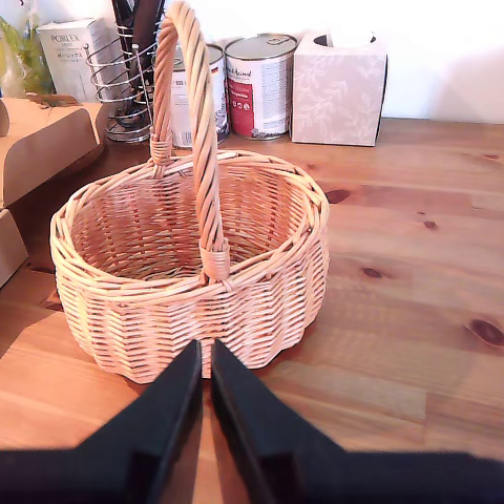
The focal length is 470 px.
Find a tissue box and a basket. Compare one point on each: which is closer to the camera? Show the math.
Tissue box: pixel (339, 81), depth ≈ 60.8 cm
Basket: pixel (133, 282), depth ≈ 30.1 cm
Compare the depths: 30.1 < 60.8
Closer: basket
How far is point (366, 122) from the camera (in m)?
0.63
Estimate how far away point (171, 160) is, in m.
0.44
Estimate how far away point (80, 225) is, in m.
0.39
